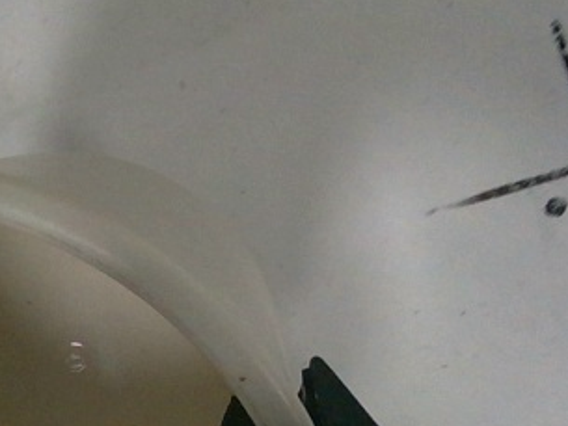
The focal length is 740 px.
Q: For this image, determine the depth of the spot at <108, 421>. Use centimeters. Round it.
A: 16 cm
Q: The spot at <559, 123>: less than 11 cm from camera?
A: nope
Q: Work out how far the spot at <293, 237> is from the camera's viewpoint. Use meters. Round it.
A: 0.20 m
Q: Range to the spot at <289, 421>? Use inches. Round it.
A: 3 in
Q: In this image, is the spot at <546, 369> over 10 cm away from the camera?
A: yep
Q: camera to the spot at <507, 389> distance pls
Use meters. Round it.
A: 0.20 m
